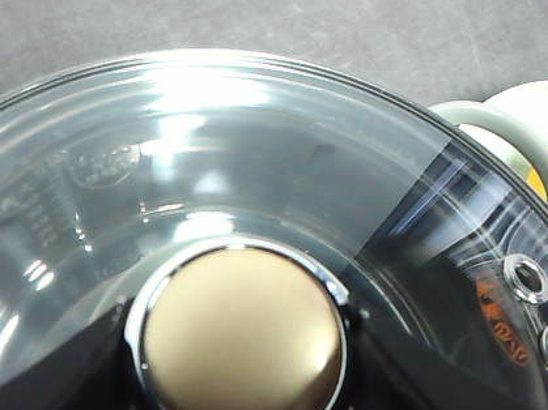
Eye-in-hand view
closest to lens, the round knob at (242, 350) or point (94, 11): The round knob at (242, 350).
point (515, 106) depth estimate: 39 cm.
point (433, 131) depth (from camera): 20 cm.
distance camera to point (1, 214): 18 cm.
